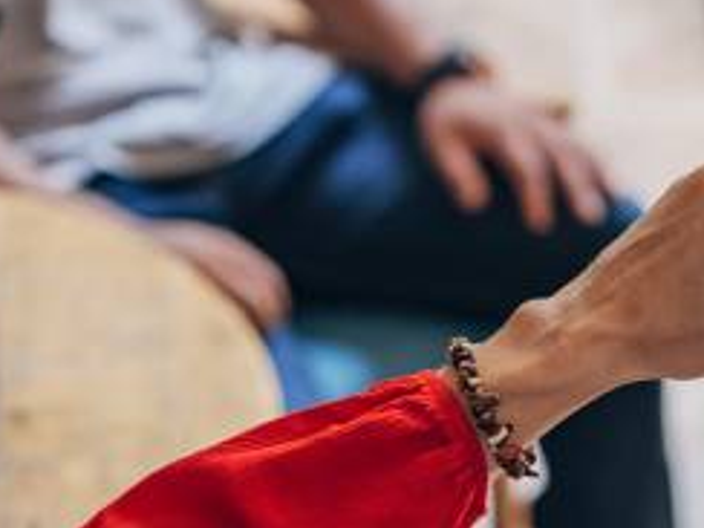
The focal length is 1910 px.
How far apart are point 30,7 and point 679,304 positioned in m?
0.92

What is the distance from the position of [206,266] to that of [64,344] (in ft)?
0.69

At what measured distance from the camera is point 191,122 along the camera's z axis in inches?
68.5

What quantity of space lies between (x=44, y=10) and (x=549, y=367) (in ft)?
2.85

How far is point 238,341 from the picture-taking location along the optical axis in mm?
1380

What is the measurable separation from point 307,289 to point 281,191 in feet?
0.30

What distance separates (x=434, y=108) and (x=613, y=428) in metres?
0.33

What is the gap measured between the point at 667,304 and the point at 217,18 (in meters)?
0.97

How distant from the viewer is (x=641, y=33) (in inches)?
113

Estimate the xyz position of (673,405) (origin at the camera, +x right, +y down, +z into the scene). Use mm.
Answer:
(375, 165, 2229)

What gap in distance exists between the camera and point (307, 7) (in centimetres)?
192

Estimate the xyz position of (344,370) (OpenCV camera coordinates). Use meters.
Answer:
(-0.01, 0.09, 1.59)

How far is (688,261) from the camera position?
952mm

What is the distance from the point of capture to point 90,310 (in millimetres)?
1411

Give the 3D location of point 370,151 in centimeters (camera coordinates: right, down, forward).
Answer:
(2, -10, 174)

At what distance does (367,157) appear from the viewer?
1.73m

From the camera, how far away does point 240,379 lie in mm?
1345

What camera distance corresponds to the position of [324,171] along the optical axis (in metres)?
1.73
